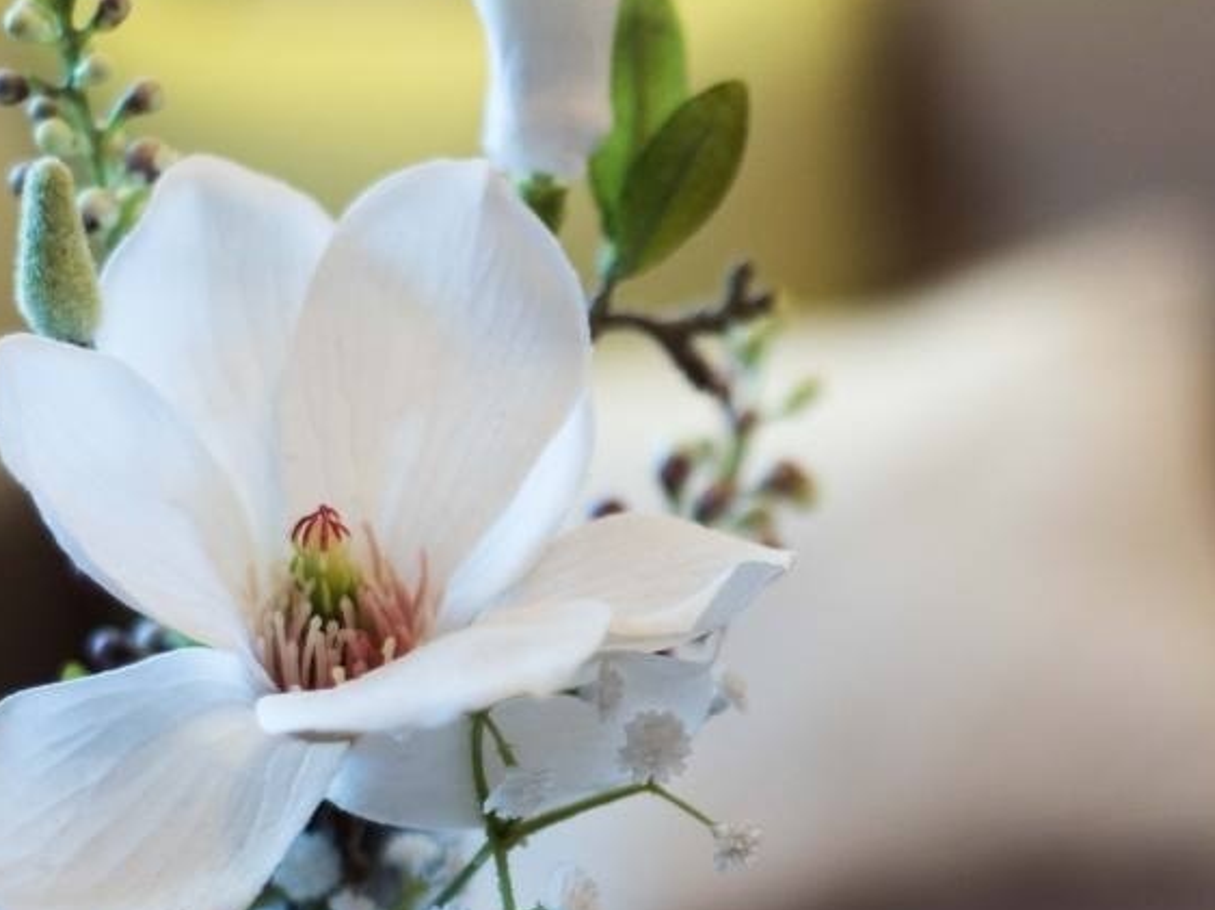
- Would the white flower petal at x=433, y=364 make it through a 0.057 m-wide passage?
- Yes
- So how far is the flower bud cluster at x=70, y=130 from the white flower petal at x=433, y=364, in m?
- 0.079 m
